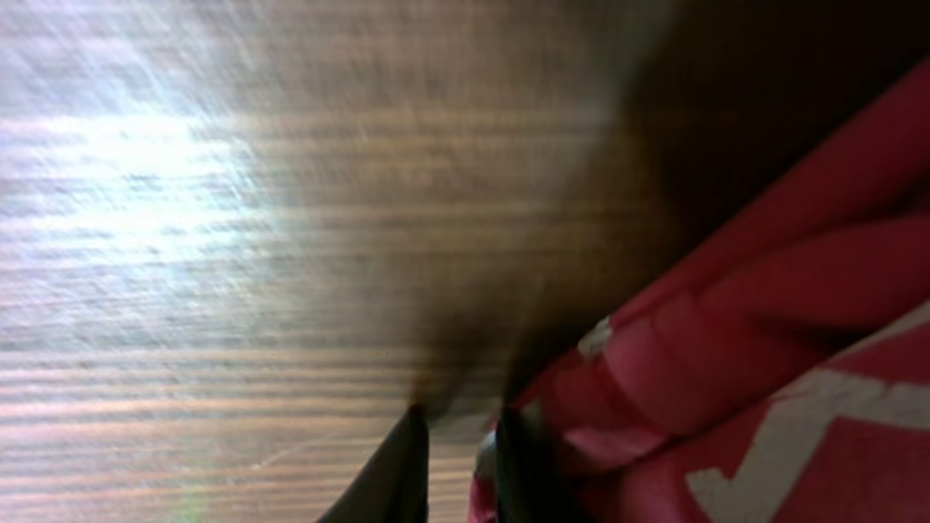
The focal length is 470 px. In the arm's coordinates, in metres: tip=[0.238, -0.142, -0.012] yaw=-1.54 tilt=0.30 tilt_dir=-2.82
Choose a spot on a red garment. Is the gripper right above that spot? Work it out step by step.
Red garment: pixel (808, 273)
Going straight down, the gripper lands at: (459, 415)
Error right in the image ≈ 0.040 m
Error up in the image ≈ 0.053 m
Image right, in the arm's axes = (cos(yaw), sin(yaw)) = (cos(-1.54), sin(-1.54)) = (0.031, -1.000)
Image up, in the arm's axes = (-sin(yaw), cos(yaw)) = (1.000, 0.031)
Move = error right · image right + error up · image up = 0.040 · (0.031, -1.000) + 0.053 · (1.000, 0.031) = (0.054, -0.038) m
Target = tip + move = (0.238, -0.142) + (0.054, -0.038) = (0.292, -0.180) m
Length of the move = √(0.054² + (-0.038)²) = 0.066 m
Lined up (within 0.02 m)? 0.066 ≥ 0.02, so no
